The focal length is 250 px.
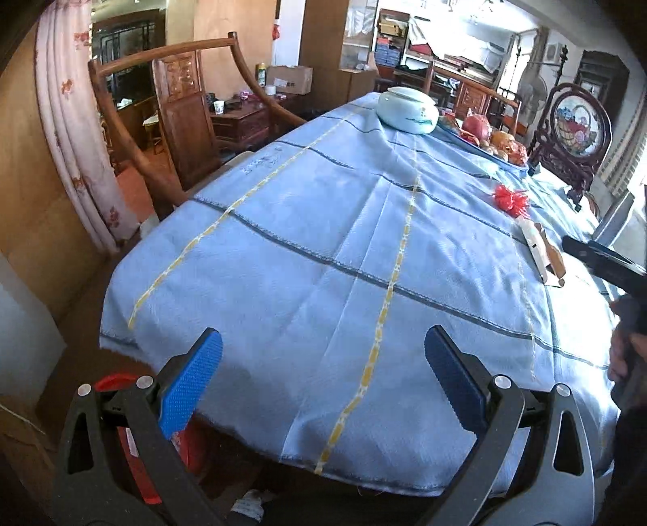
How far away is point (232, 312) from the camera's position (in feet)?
0.486

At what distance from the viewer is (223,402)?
0.117m

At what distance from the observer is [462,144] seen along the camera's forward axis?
462 mm

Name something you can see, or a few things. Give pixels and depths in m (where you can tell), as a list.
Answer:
- tassel (510, 198): 0.294 m
- red trash basket (109, 380)
- cardboard (542, 251)
- wooden chair (174, 121): 0.545 m

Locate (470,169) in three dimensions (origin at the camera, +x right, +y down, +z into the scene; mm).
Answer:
(270, -166, 383)

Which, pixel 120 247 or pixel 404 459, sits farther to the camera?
pixel 120 247

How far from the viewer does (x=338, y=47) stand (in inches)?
64.46

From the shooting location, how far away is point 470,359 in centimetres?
7.6

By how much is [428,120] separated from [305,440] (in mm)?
544

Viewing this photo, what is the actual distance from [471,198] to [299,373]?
317 mm

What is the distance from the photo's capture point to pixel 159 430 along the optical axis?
4.2 cm

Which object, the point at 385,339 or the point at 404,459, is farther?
the point at 385,339

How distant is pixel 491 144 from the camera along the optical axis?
50.3 centimetres

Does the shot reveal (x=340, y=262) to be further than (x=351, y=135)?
No

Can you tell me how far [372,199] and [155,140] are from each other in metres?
3.248

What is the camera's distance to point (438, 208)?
0.275 metres

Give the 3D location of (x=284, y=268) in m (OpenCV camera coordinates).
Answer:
(-0.029, 0.007, 0.184)

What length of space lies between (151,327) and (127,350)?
0.050 m
